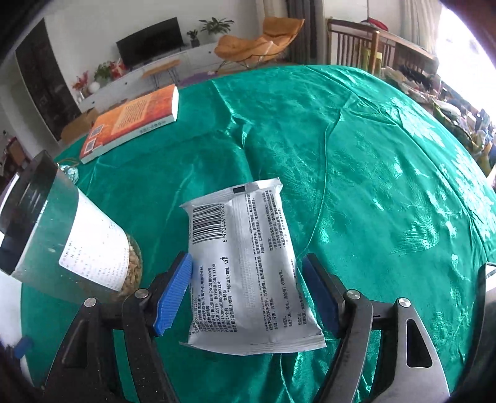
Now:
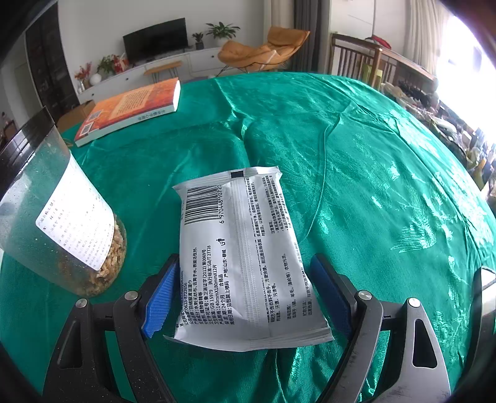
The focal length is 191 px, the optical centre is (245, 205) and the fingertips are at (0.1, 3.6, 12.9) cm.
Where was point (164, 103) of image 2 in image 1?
[163, 113]
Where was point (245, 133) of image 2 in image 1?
[245, 140]
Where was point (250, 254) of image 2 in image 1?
[250, 271]
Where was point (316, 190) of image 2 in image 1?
[317, 198]
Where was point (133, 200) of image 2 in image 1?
[144, 219]
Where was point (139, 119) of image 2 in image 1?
[141, 132]
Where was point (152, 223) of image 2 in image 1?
[164, 240]
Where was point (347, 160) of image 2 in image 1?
[348, 161]
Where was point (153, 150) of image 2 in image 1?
[157, 165]
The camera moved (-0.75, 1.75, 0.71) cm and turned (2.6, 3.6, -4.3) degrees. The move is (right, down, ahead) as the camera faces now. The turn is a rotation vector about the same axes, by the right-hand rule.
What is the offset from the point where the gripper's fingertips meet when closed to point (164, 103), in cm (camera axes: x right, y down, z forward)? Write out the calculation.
In image 1: (163, 113)
Lens distortion: too large to triangulate
Depth by eye ≈ 24.8 cm
Right of the camera ≈ -12.6 cm
Down from the camera ≈ -15.9 cm
Offset = (right, down, depth) - fingertips = (-12.6, -15.9, 24.8) - (0.1, 3.6, 12.9) = (-12.7, -19.5, 11.9) cm
If I closed now, would that point be between the fingertips? no
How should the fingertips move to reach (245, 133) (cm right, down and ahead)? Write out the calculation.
In image 1: (245, 140)
Lens distortion: too large to triangulate
Depth by eye ≈ 20.7 cm
Right of the camera ≈ 0.0 cm
Down from the camera ≈ -8.2 cm
Offset = (right, down, depth) - fingertips = (0.0, -8.2, 20.7) - (0.1, 3.6, 12.9) = (-0.1, -11.8, 7.8) cm
If I closed now, would that point be between the fingertips? no
